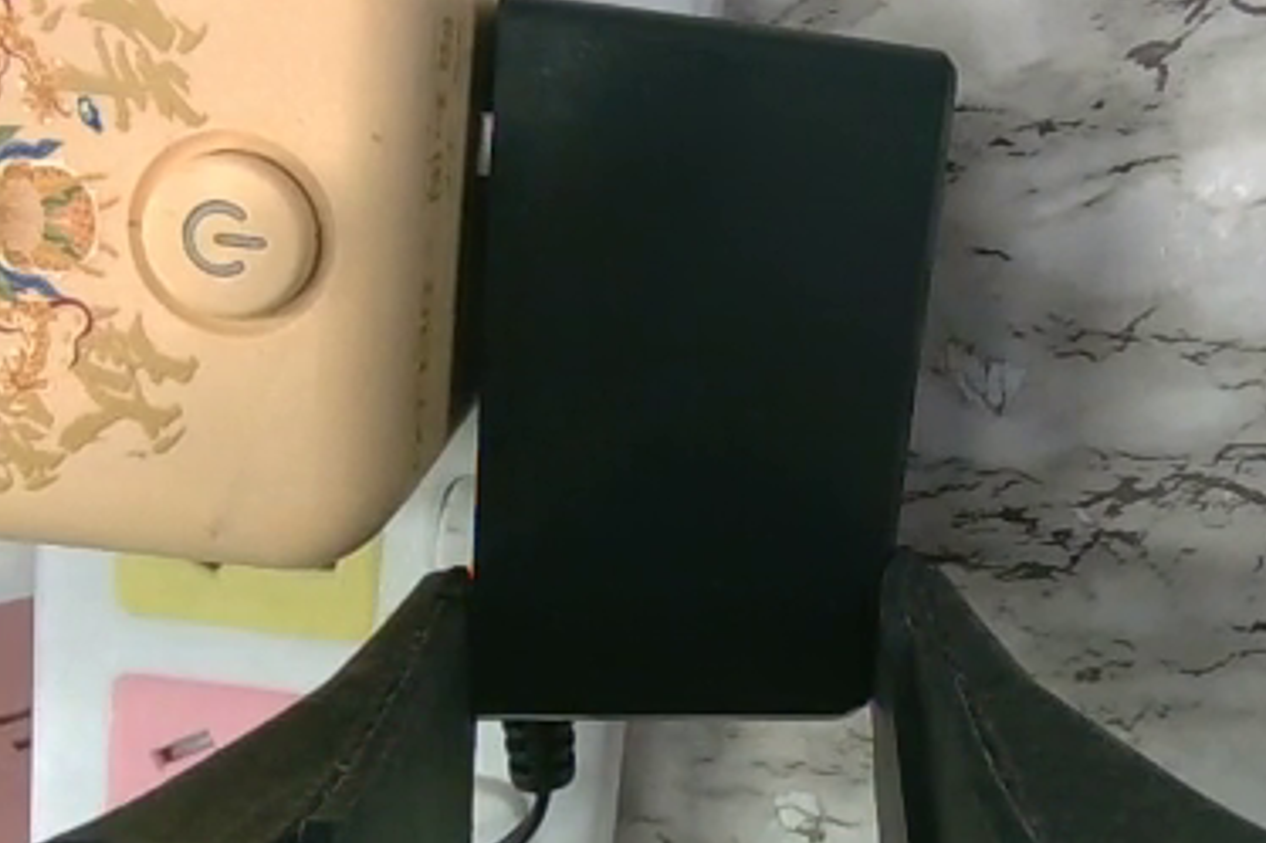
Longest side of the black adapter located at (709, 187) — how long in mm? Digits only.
72

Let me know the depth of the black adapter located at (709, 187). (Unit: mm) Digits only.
129

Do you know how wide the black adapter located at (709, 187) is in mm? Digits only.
43

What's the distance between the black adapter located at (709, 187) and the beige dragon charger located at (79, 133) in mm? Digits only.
55

